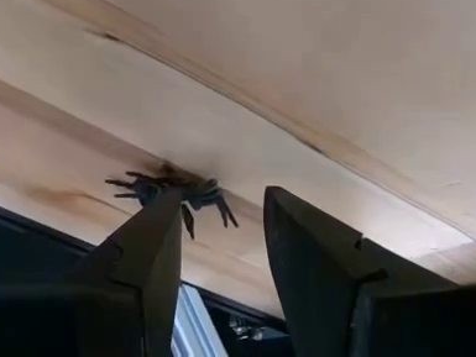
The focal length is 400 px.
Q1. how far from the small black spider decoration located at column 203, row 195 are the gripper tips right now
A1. 0.022 metres.

